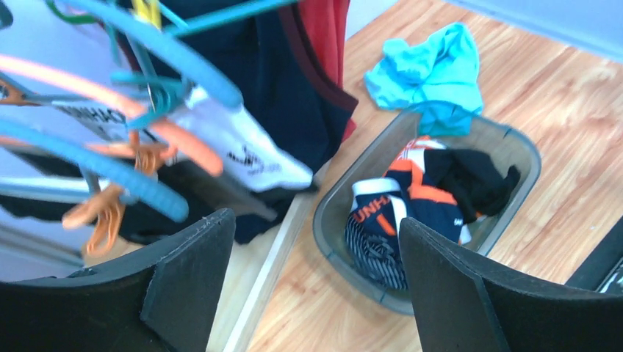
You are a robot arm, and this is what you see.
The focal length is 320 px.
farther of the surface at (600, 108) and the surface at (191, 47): The surface at (600, 108)
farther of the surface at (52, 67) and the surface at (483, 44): The surface at (483, 44)
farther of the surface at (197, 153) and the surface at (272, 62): The surface at (272, 62)
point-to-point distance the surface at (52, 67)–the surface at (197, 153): 0.463 metres
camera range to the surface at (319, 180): 0.642 metres
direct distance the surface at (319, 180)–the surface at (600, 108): 0.560 metres
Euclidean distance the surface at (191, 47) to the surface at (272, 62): 0.122 metres
